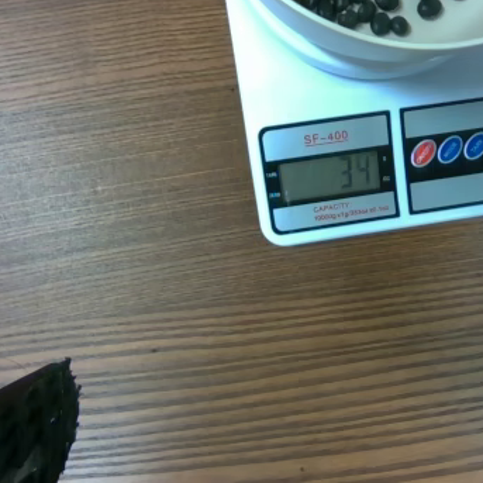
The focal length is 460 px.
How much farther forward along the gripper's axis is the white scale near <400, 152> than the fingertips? Roughly 16.0 cm.
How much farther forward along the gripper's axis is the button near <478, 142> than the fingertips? Roughly 16.5 cm.
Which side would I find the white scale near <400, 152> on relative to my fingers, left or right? Right.
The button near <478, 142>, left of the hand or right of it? Right.
